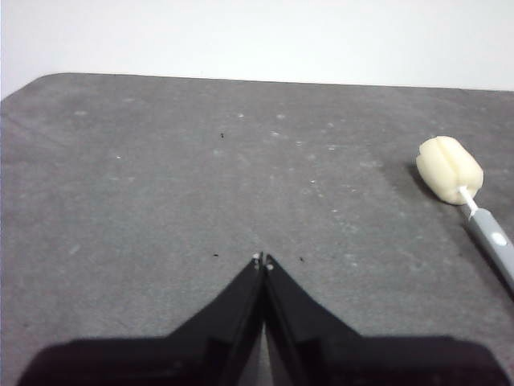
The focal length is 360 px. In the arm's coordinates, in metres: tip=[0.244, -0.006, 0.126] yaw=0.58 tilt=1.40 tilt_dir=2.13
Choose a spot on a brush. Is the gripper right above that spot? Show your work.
Brush: at (474, 208)
Where the gripper would land: below the picture
Offset right in the picture ≈ 0.212 m
Offset up in the picture ≈ 0.208 m
Picture right, in the arm's axes = (cos(yaw), sin(yaw)) = (cos(0.58), sin(0.58)) = (0.836, 0.548)
Picture up, in the arm's axes = (-sin(yaw), cos(yaw)) = (-0.548, 0.836)
Move = offset right × picture right + offset up × picture up = 0.212 × (0.836, 0.548) + 0.208 × (-0.548, 0.836) = (0.063, 0.290) m
New position = tip + move = (0.244, -0.006) + (0.063, 0.290) = (0.307, 0.284) m
Distance to move = √(0.063² + 0.290²) = 0.297 m
Lined up (within 0.02 m)? 0.297 ≥ 0.02, so no
